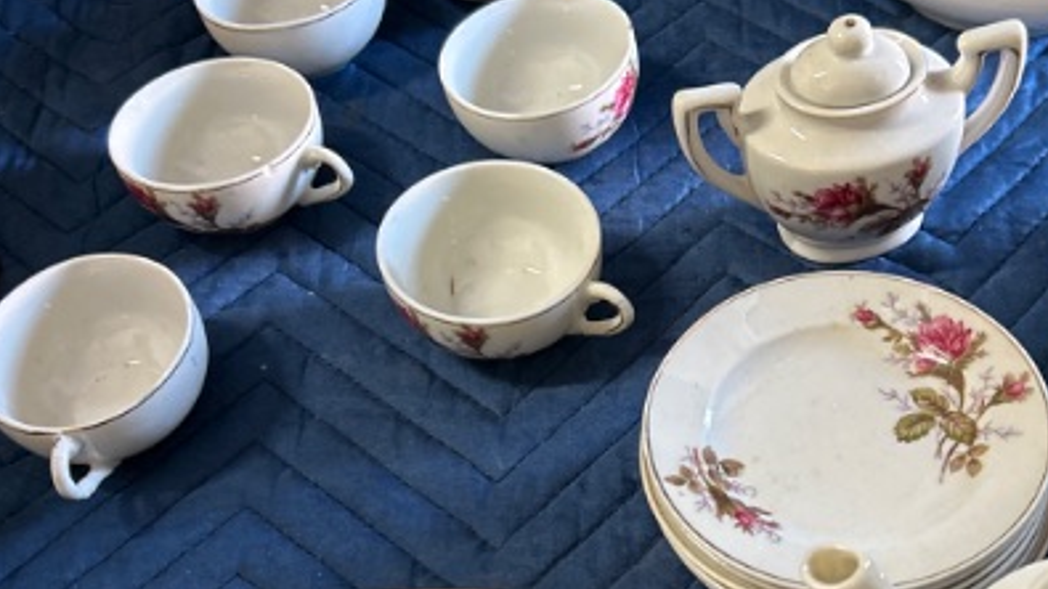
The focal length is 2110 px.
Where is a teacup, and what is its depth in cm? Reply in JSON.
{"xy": [497, 261], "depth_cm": 62.7}
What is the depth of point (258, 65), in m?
0.677
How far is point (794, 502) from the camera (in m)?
0.541
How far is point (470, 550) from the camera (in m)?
0.562
